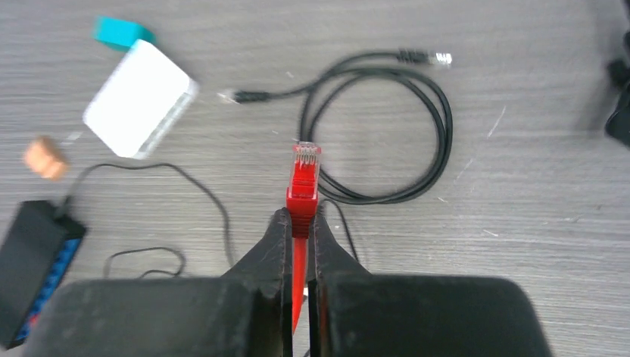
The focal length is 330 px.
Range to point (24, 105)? 378mm.
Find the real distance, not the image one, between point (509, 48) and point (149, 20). 366mm.
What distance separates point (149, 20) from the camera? 357mm.
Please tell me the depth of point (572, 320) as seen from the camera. 267mm.
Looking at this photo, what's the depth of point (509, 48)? 291mm.
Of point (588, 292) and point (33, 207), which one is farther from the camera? Point (33, 207).
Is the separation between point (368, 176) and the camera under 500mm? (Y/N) Y.
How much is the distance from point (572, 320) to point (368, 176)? 202mm.
